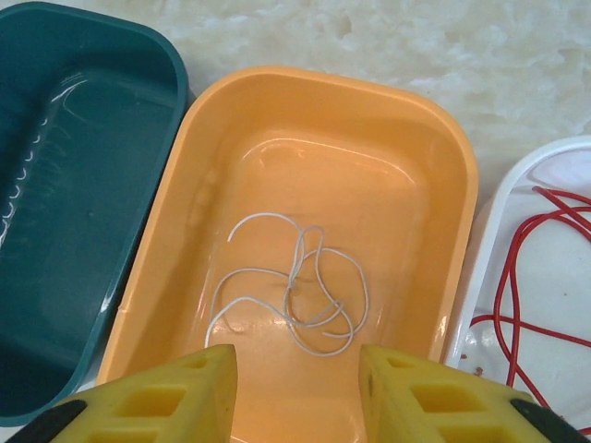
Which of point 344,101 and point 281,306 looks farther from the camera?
point 281,306

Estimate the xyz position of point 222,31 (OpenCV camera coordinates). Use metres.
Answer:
(-0.058, -0.153, 0.286)

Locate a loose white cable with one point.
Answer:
(292, 283)

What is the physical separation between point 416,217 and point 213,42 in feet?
0.674

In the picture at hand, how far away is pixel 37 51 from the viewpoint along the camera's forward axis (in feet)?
0.847

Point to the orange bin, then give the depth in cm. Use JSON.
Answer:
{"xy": [305, 78], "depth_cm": 20.0}

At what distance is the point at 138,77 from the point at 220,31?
74 millimetres

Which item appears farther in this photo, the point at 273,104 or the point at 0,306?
the point at 0,306

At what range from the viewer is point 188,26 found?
11.44 inches

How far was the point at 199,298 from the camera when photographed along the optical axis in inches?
9.84

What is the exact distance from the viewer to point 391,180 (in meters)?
0.247

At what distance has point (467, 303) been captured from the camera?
0.171 metres

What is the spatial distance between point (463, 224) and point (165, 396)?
155 mm

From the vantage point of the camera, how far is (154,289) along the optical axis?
0.212m

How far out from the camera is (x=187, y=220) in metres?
0.227

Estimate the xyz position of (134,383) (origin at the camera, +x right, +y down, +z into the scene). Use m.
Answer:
(-0.031, 0.031, 0.070)

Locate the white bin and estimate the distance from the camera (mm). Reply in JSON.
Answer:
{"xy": [480, 240], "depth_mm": 174}

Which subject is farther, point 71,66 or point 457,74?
point 71,66

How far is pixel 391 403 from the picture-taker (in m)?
0.066

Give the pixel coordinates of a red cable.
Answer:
(513, 278)

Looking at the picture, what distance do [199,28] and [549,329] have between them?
33.0cm
